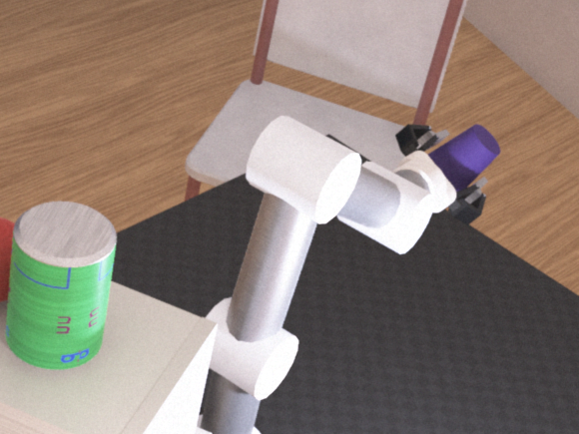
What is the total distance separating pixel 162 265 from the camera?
5.547 ft

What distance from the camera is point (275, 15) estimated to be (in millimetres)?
2720

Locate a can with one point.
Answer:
[59,284]

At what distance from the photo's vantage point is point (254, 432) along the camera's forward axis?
1.432 metres

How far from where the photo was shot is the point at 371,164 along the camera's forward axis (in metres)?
1.427

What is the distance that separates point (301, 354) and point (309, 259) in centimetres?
19.8

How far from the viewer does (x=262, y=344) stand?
128.1 cm

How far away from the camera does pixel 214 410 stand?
53.12 inches

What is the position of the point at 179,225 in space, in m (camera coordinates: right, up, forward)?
(-0.157, -0.013, 1.768)

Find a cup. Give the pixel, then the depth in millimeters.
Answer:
(466, 156), 1636 millimeters

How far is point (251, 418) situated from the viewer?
135.7 centimetres

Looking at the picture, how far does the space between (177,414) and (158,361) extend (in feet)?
0.175

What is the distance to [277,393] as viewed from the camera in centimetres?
153.9

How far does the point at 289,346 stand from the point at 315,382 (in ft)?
0.893

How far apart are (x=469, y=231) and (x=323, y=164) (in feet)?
2.491

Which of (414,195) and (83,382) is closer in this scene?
(83,382)

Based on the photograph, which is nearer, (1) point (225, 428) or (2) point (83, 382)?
(2) point (83, 382)

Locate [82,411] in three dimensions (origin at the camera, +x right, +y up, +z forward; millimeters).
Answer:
(-151, -142, 904)
